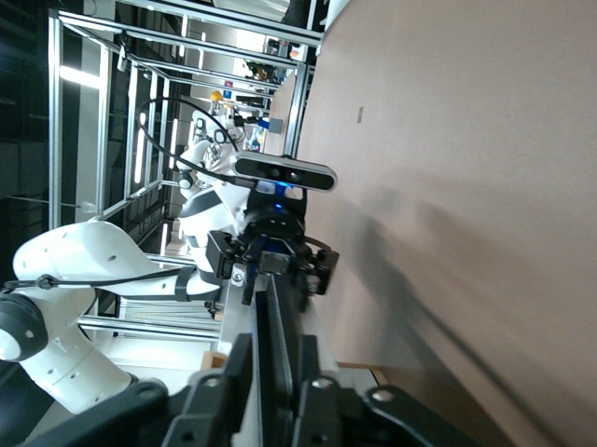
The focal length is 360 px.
Query: Figure out whether point (462, 158) or point (554, 116) is nearer the camera. Return JSON.
Result: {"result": "point (554, 116)"}
Query: Judging by depth only, is the handle at (275, 308) nearer to the viewer than point (54, 94)? Return JSON.
Result: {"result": true}
Query: So how far away from us is point (409, 209) in this picture? [mm] No need to be exact. Return JSON.
Result: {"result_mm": 416}
Query: depth from camera for point (173, 400)
[mm] No need to be exact. Return JSON.
Result: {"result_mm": 115}
Query: the depth at point (319, 140)? [mm] No need to be exact. Return JSON.
Result: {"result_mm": 1005}
Query: In three-dimensional space, how far apart are point (319, 140) and the handle at (275, 308)? [mm] No need to be exact. Return JSON.
Result: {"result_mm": 846}
